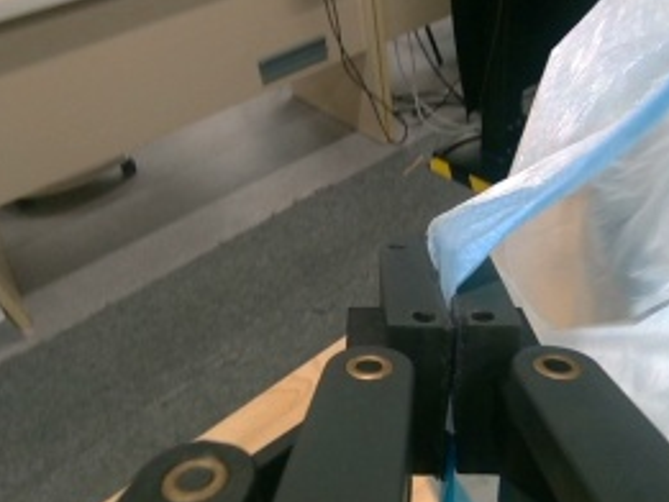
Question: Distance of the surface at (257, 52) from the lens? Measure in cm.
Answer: 141.6 centimetres

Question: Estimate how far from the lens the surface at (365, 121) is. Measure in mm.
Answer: 1827 millimetres

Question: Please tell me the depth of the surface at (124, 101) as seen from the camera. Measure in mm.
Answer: 1292 millimetres

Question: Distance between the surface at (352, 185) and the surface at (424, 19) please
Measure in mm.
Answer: 556 millimetres

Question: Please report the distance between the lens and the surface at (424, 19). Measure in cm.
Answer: 166.3 centimetres

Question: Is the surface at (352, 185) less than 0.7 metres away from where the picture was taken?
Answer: No

